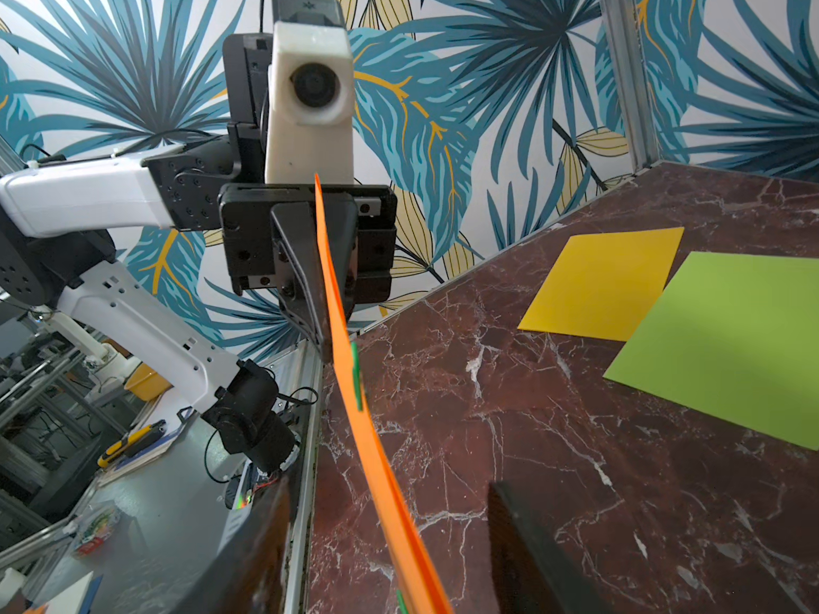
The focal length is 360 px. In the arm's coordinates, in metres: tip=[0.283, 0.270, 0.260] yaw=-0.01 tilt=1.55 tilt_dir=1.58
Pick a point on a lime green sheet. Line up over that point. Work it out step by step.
Lime green sheet: at (756, 346)
Where the gripper would land: below the image
Offset right in the image: about 0.258 m
Offset up in the image: about 0.210 m
Image right, in the arm's axes = (cos(yaw), sin(yaw)) = (cos(-0.01), sin(-0.01)) = (1.000, -0.010)
Image up, in the arm's axes = (-sin(yaw), cos(yaw)) = (0.010, 1.000)
Move = offset right * image right + offset up * image up = 0.258 * (1.000, -0.010) + 0.210 * (0.010, 1.000) = (0.260, 0.207) m
Goal = tip + move = (0.283, 0.270) + (0.260, 0.207) = (0.543, 0.477) m
Length of the move = sqrt(0.260^2 + 0.207^2) = 0.332 m
Lined up before moving (within 0.02 m)? 0.332 >= 0.02, so no
